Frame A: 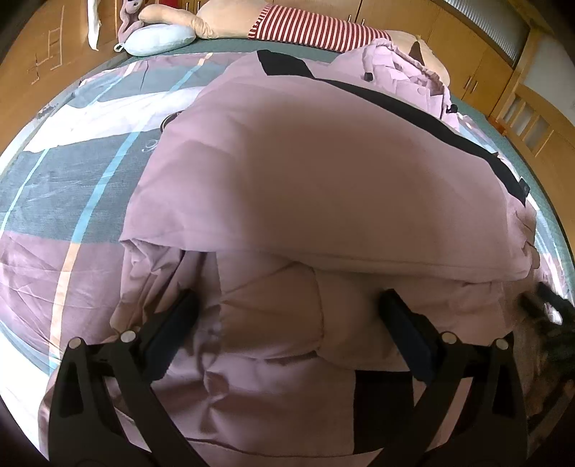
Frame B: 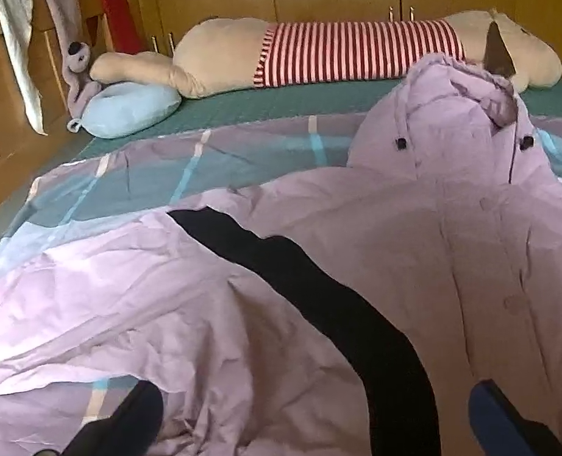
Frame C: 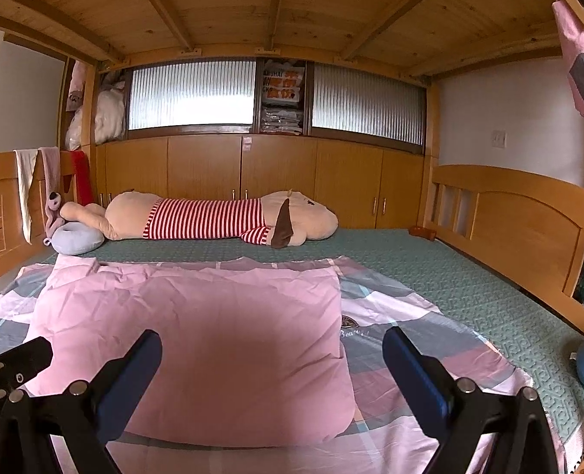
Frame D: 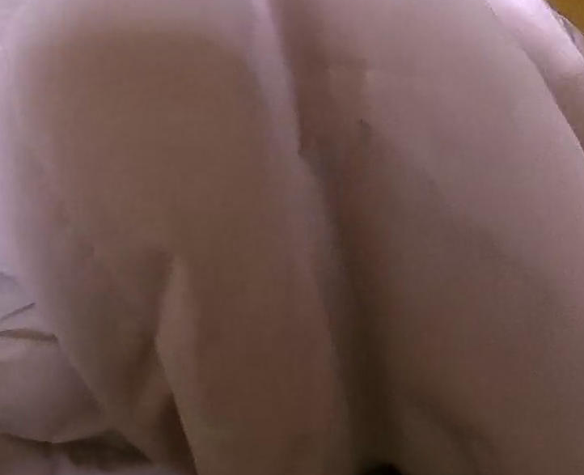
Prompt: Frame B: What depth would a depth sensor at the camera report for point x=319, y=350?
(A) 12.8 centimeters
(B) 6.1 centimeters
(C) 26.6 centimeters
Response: (C)

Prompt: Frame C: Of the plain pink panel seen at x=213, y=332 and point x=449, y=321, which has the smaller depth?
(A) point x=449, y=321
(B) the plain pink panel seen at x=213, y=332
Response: (B)

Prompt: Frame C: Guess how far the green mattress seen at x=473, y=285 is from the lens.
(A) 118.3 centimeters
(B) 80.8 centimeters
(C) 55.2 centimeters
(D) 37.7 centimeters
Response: (B)

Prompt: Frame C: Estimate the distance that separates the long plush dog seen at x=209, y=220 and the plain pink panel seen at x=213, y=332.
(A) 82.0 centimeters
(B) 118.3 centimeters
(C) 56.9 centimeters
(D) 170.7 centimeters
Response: (A)

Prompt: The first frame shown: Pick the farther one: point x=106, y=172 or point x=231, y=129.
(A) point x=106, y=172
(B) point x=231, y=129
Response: (A)

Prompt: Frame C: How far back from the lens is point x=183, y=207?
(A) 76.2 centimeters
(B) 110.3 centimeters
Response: (B)

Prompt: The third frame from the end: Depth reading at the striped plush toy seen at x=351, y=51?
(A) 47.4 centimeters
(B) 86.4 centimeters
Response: (B)

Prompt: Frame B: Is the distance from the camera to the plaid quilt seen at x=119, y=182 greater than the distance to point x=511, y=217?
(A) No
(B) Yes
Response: (B)

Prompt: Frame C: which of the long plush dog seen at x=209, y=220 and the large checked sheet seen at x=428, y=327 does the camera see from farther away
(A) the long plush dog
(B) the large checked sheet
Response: (A)

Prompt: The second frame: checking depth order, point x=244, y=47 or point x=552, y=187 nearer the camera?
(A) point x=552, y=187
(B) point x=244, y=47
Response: (A)

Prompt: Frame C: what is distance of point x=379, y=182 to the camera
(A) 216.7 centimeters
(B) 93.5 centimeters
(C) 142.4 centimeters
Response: (C)

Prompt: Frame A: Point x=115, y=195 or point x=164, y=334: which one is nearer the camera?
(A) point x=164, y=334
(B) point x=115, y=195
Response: (A)

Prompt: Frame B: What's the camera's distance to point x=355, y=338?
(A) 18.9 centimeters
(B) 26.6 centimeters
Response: (B)

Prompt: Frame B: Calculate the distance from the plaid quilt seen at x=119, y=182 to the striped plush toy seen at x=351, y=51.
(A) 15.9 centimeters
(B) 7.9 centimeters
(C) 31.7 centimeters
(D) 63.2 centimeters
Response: (D)

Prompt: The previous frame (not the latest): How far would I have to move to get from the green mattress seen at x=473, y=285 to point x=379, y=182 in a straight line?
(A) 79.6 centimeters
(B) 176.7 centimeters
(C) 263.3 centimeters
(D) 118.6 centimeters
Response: (A)

